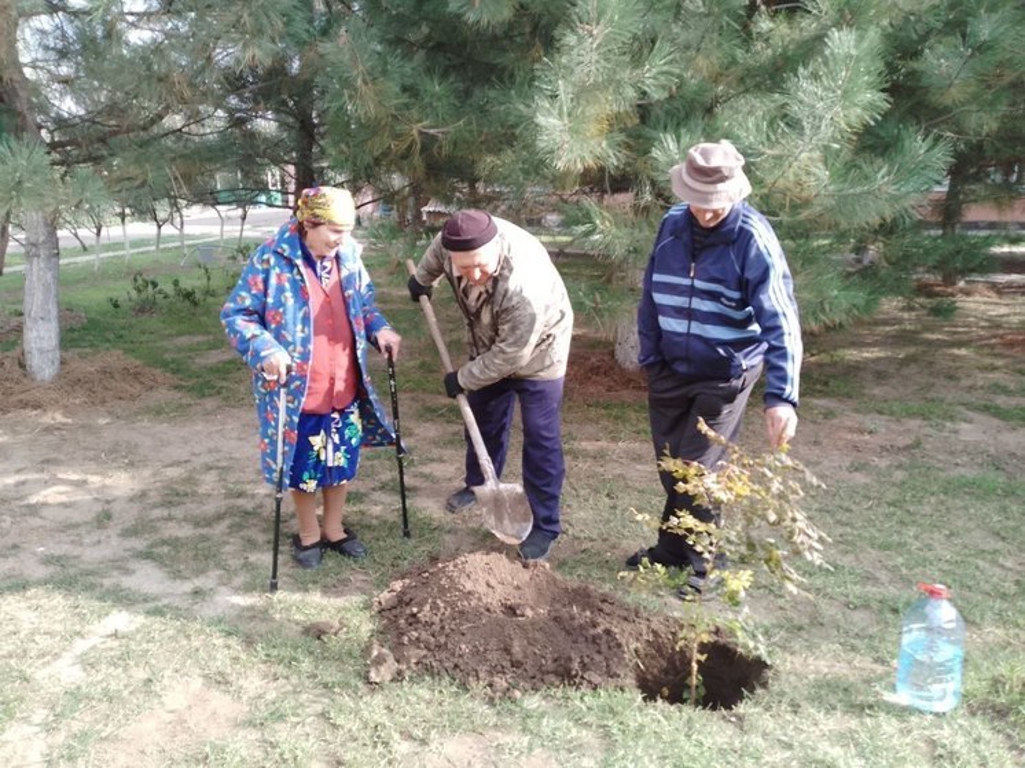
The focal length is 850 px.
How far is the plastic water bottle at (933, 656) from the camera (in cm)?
252.7
